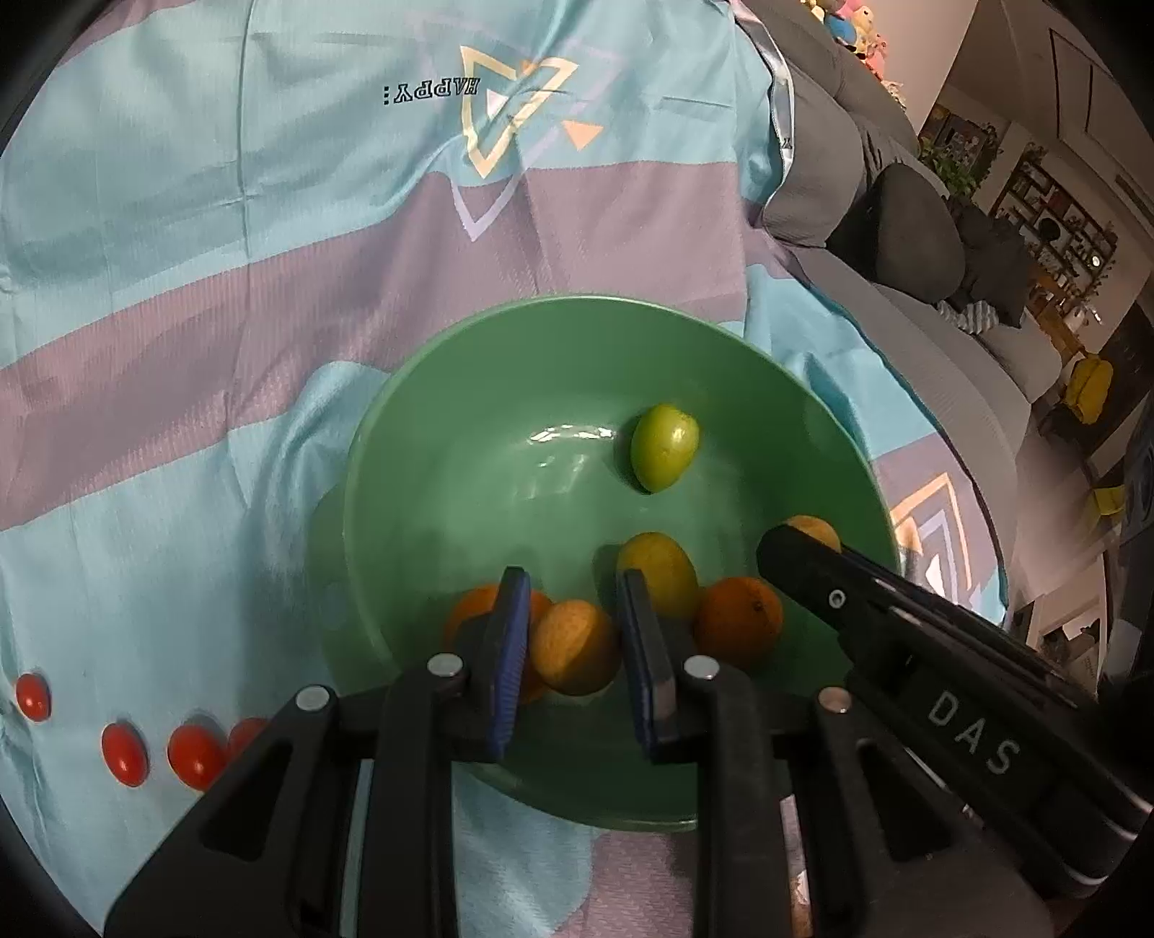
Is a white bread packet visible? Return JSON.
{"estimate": false}
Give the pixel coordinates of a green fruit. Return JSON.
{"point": [664, 446]}
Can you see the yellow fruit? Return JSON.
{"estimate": true}
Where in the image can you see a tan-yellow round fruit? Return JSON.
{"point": [578, 648]}
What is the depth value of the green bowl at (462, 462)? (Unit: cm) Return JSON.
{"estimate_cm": 19.4}
